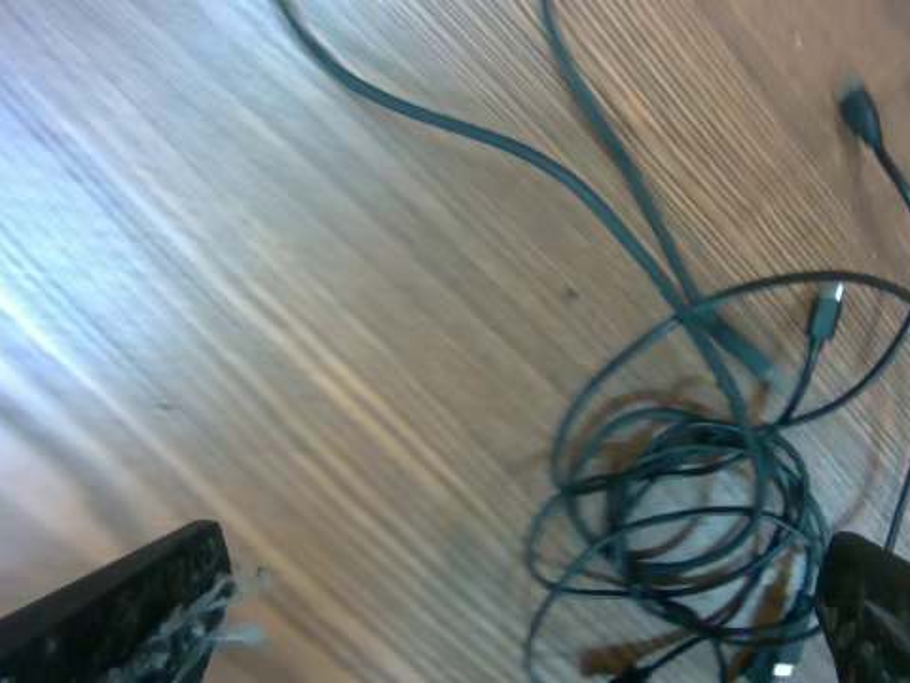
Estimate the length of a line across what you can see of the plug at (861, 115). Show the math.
Actual size ≈ 2.6 cm
Edges: (845, 88), (880, 147)
Apparent size = sqrt((880 - 845)^2 + (147 - 88)^2) = 69 px
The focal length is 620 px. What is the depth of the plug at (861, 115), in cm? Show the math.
Distance = focal length * actual size / apparent size = 620 * 2.6 / 69 = 23.4 cm
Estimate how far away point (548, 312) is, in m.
0.239
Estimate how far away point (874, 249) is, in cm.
24.4
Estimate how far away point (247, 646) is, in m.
0.265
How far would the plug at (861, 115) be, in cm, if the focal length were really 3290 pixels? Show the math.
Distance = focal length * actual size / apparent size = 3290 * 2.6 / 69 = 124.0 cm
